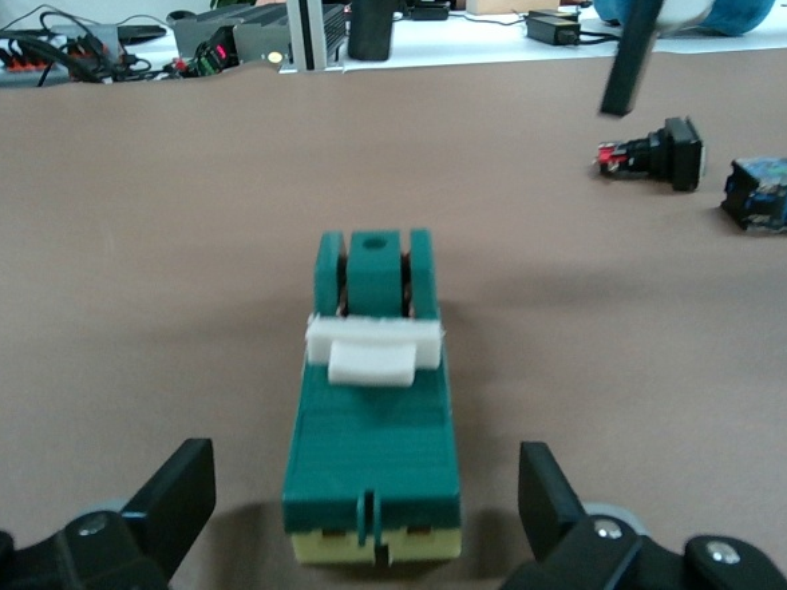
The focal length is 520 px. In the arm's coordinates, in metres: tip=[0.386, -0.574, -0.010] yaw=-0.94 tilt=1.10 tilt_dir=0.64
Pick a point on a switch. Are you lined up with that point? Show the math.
Switch: at (372, 450)
Going straight down, the gripper lands at: (366, 470)
Offset right in the image ~ 0.004 m
Offset up in the image ~ -0.019 m, ignoring height (the point only appears above the landing spot because of the viewpoint)
Image right, in the arm's axes = (cos(yaw), sin(yaw)) = (cos(-0.94), sin(-0.94)) = (0.590, -0.808)
Image up, in the arm's axes = (-sin(yaw), cos(yaw)) = (0.808, 0.590)
Move = offset right * image right + offset up * image up = 0.004 * (0.590, -0.808) + (-0.019) * (0.808, 0.590) = (-0.013, -0.014) m
Target = tip + move = (0.386, -0.574) + (-0.013, -0.014) = (0.373, -0.588) m
Length of the move = sqrt((-0.013)**2 + (-0.014)**2) = 0.019 m
Lined up (within 0.02 m)? 0.019 < 0.02, so yes
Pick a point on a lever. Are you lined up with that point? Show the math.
Lever: at (372, 348)
Going straight down, the gripper lands at: (366, 470)
Offset right in the image ~ 0.004 m
Offset up in the image ~ 0.004 m
Image right, in the arm's axes = (cos(yaw), sin(yaw)) = (cos(-0.94), sin(-0.94)) = (0.590, -0.808)
Image up, in the arm's axes = (-sin(yaw), cos(yaw)) = (0.808, 0.590)
Move = offset right * image right + offset up * image up = 0.004 * (0.590, -0.808) + 0.004 * (0.808, 0.590) = (0.006, -0.001) m
Target = tip + move = (0.386, -0.574) + (0.006, -0.001) = (0.392, -0.575) m
Length of the move = sqrt(0.006**2 + (-0.001)**2) = 0.006 m
Lined up (within 0.02 m)? 0.006 < 0.02, so yes
